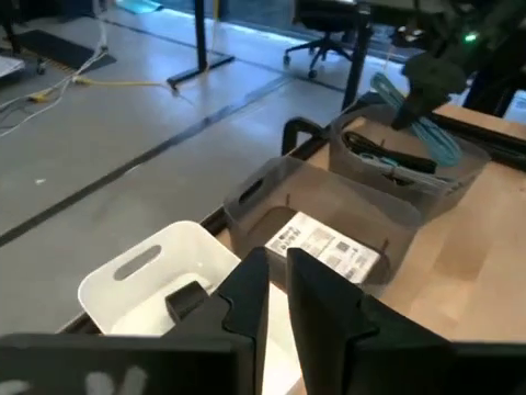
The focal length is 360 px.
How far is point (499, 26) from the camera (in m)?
0.388
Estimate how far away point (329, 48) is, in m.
3.241
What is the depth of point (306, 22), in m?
3.041
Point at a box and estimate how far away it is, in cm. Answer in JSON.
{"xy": [297, 206], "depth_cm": 51.4}
